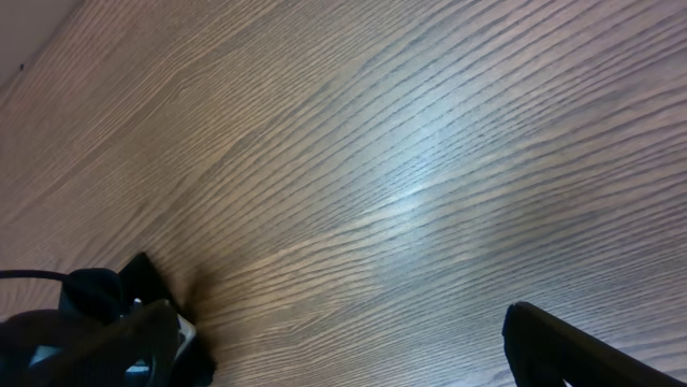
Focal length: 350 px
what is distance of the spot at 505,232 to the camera 27.3 cm.
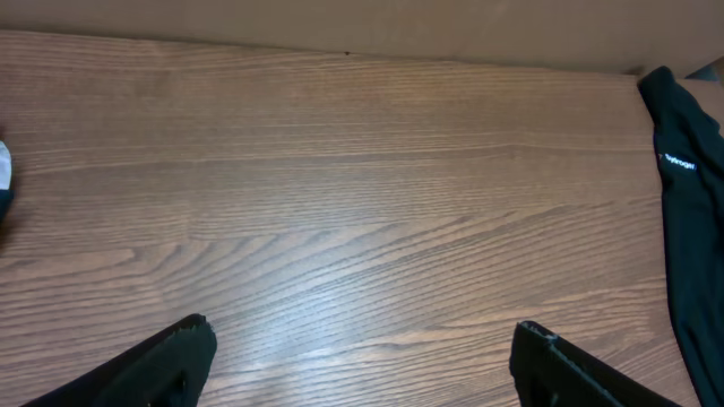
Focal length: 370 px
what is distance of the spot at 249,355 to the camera 33.0 cm.
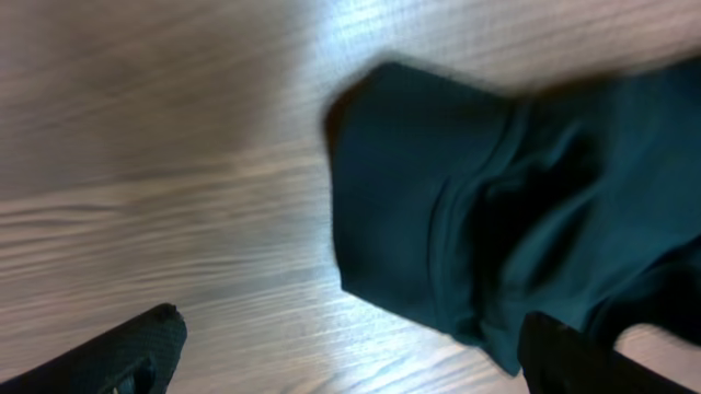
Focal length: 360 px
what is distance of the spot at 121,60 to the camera 14.2 cm.
